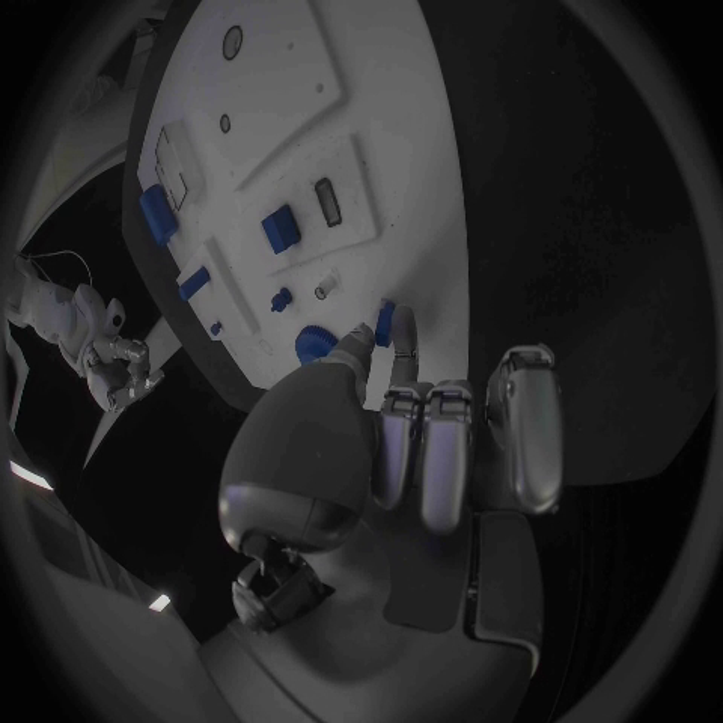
Input: Answer this for the image: the surface at 469,291 closer to the camera than the surface at 431,371? Reply YES or NO.
Output: YES.
Input: How far does the surface at 487,179 sit from the surface at 294,152 (meters)?
Output: 0.115
Input: I want to know how far the surface at 431,371 is from the surface at 259,253. (in meters)
Output: 0.171
